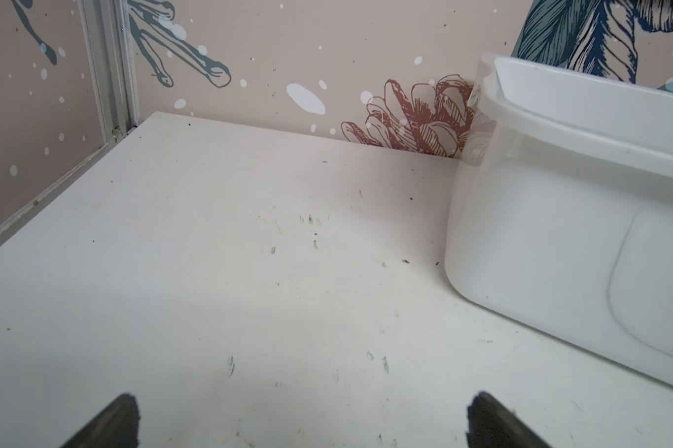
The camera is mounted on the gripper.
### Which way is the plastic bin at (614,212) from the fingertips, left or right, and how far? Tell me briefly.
Should be 17.7cm right.

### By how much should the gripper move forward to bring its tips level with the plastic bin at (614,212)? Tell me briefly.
Roughly 10.4cm ahead of the tips.

